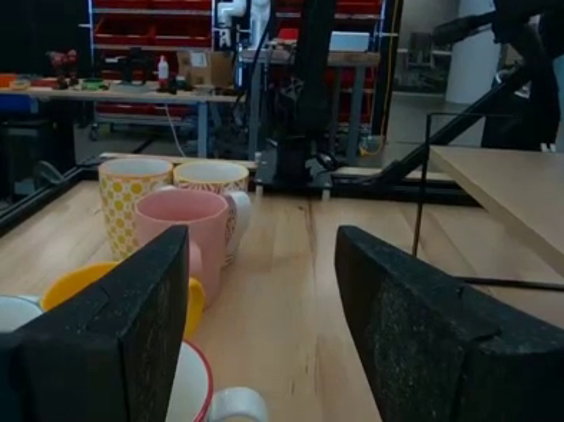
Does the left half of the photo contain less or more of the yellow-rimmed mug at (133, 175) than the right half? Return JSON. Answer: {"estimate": "more"}
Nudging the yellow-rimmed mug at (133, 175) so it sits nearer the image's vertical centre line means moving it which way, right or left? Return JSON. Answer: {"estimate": "right"}
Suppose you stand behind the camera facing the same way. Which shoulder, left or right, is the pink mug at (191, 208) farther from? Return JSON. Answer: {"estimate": "right"}
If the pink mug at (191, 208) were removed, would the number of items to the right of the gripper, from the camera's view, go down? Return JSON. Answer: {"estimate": "no"}
